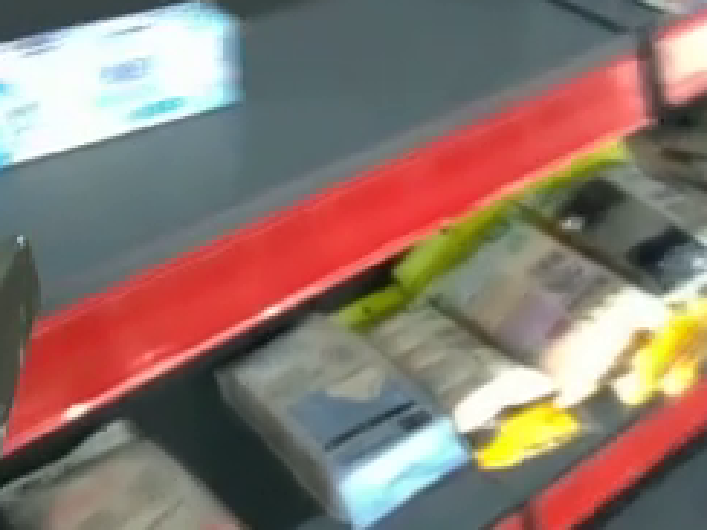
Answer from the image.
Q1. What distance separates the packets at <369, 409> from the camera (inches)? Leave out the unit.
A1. 32.3

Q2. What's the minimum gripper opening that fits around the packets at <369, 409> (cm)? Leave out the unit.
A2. 13.0

